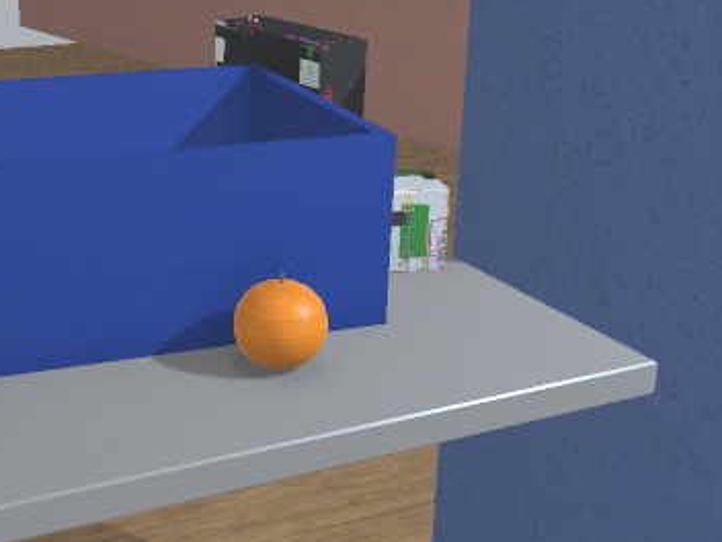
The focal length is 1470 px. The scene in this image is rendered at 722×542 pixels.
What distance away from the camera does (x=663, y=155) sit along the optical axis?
59.93 inches

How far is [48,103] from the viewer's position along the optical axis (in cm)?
139.0

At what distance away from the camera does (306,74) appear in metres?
1.443

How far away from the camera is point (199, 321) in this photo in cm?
121.3

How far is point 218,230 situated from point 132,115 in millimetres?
288

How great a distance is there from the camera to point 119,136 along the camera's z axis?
56.45 inches

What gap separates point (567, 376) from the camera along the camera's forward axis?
1209 mm

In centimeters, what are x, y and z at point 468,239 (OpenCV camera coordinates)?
(13.2, -3.9, 183.0)

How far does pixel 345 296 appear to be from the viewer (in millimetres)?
1269

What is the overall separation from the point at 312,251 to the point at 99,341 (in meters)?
0.195

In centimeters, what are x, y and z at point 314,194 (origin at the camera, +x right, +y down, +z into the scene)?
(-3.8, -6.4, 122.3)

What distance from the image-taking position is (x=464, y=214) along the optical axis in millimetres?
1830

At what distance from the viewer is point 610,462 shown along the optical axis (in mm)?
1664

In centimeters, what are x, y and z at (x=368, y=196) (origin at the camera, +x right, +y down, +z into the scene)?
(0.6, -6.3, 124.7)
